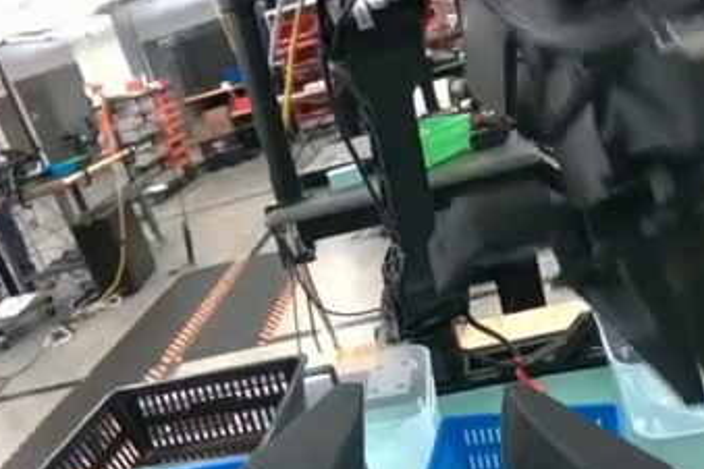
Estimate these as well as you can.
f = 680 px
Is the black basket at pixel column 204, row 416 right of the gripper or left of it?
left
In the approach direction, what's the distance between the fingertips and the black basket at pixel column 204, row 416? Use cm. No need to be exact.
roughly 32 cm
